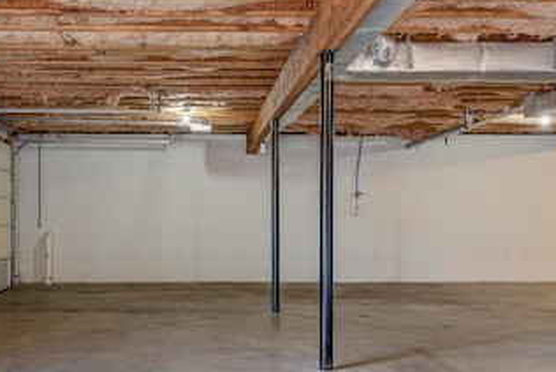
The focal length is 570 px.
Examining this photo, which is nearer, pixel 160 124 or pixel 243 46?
pixel 243 46

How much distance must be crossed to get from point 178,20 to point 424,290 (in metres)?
6.36

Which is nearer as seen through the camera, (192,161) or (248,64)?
(248,64)

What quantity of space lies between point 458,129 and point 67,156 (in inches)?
250

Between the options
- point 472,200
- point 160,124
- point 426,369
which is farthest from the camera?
point 472,200

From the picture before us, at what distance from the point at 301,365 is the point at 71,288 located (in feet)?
18.8

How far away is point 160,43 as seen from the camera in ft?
15.9

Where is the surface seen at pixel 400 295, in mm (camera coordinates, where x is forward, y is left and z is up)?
(8496, -1743, -1603)

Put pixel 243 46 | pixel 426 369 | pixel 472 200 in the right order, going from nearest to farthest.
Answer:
1. pixel 426 369
2. pixel 243 46
3. pixel 472 200

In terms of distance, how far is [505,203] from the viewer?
34.9 ft

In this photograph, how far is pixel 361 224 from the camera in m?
10.3

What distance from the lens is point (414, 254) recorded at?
407 inches

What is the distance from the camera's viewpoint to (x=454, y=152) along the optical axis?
1065cm

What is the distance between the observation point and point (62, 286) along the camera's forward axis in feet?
29.4

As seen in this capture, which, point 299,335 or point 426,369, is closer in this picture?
point 426,369

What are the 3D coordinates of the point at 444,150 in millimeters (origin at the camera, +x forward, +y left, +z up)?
(10630, -2880, 590)

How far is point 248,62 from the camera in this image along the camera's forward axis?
5.70 metres

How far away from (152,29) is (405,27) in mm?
2025

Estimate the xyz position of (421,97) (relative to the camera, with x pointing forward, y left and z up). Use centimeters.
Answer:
(751, -174, 107)

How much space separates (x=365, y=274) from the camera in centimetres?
1020

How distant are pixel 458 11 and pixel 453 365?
2625 millimetres

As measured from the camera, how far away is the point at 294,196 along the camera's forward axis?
1014cm

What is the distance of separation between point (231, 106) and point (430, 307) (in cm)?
369
